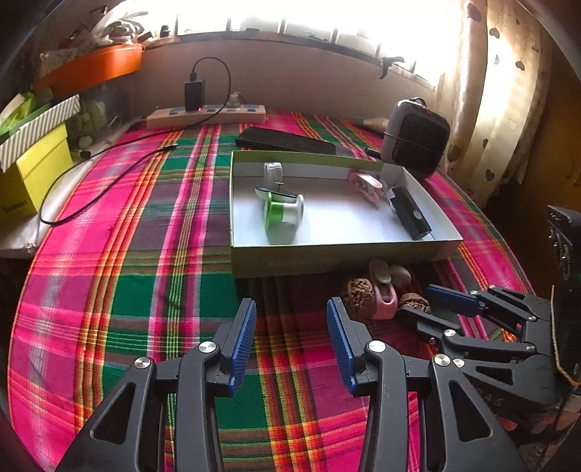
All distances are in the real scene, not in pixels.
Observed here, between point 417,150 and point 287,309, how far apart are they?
351mm

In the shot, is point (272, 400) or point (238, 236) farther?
point (238, 236)

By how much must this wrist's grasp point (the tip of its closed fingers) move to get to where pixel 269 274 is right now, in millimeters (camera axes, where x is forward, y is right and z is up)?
(38, -16, 14)

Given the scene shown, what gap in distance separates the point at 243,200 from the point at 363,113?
555mm

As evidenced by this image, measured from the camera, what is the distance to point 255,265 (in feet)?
0.516

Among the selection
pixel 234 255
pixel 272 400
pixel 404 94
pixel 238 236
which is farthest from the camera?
pixel 404 94

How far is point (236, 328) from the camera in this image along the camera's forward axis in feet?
0.304

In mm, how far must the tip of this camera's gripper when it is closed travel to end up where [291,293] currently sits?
38

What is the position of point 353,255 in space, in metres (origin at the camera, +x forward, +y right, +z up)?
(0.170, 0.049, -0.007)

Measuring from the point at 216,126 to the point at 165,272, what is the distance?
0.343 m

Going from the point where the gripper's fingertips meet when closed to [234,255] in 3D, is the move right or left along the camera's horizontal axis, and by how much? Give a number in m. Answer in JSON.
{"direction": "left", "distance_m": 0.037}

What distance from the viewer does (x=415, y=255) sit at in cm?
19.3

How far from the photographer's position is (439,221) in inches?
9.15

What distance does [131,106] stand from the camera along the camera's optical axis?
39.3 centimetres

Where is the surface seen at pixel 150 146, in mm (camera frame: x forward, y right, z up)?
(300, -238, 172)

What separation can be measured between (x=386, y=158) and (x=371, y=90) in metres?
0.347

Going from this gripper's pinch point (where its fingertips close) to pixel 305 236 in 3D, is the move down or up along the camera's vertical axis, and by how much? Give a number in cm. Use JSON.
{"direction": "up", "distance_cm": 4.5}

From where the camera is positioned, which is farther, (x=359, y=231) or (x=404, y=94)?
(x=404, y=94)

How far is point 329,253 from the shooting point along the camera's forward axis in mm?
163

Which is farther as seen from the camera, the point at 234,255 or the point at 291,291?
the point at 291,291

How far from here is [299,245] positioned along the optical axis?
14.9cm

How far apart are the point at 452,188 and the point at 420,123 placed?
19.5 cm

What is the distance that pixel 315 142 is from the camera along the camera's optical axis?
13.81 inches

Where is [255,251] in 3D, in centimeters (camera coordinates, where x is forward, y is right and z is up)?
(14.6, -2.3, -0.3)

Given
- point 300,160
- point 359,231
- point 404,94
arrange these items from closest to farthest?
1. point 359,231
2. point 300,160
3. point 404,94

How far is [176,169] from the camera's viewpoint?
0.258 meters

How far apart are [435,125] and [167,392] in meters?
0.454
